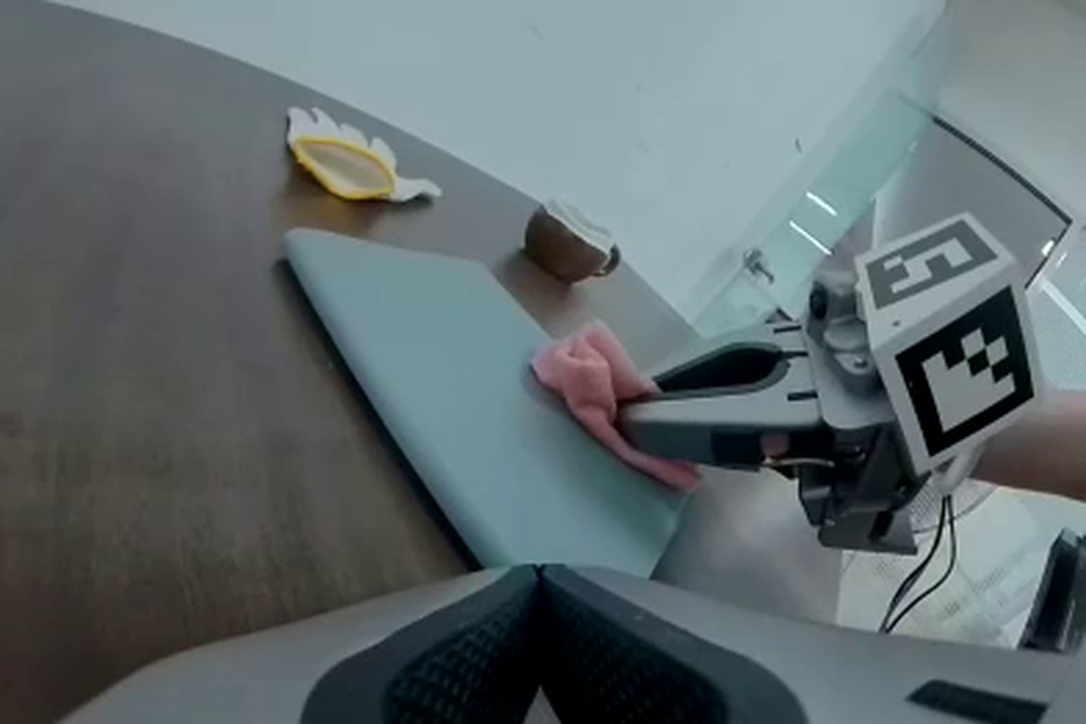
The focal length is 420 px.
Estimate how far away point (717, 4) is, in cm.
69.7
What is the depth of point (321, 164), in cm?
26.8
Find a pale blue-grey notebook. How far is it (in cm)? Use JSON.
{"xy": [437, 349], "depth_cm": 19.6}
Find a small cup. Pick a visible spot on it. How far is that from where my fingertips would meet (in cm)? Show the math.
Where the fingertips would meet: at (567, 560), depth ≈ 11.0 cm
Small cup: at (567, 244), depth ≈ 45.4 cm
Forward = object depth − fingertip depth = 45.4 − 11.0 = 34.4 cm
Right of the fingertips ≈ 2.5 cm
Down from the fingertips ≈ -19.2 cm
Distance = √(forward² + right² + down²) = √(34.4² + 2.5² + (-19.2)²) = 39.5 cm
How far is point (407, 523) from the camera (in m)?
0.13
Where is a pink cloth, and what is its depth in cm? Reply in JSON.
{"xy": [584, 368], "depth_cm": 20.9}
